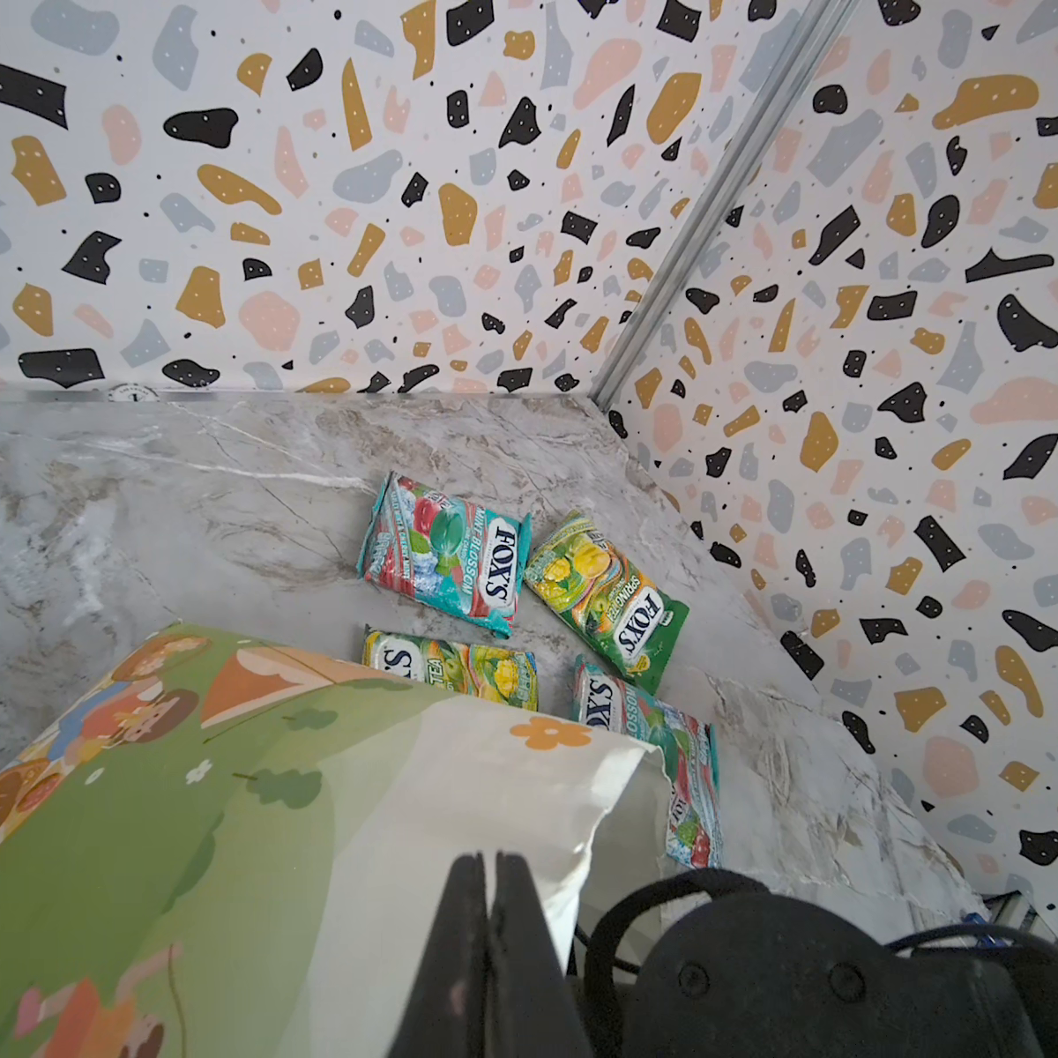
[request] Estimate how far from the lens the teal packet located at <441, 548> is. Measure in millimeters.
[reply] The teal packet located at <441, 548> sits about 514 millimeters away.
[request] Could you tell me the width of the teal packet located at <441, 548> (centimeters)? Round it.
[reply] About 14 centimeters across.
